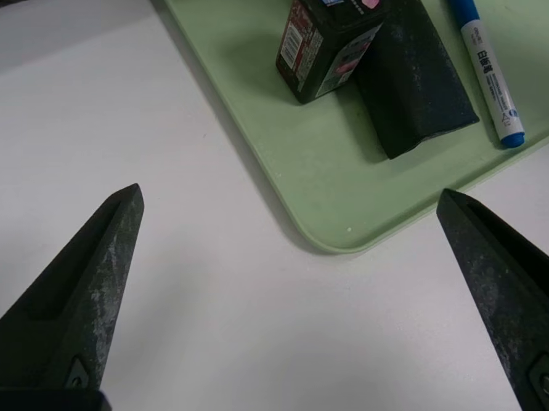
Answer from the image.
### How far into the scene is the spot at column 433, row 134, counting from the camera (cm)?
About 25.9 centimeters from the camera.

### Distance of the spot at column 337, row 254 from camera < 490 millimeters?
Yes

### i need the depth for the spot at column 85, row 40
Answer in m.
0.280 meters, roughly.

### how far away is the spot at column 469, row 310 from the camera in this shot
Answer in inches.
It's roughly 10.9 inches from the lens.

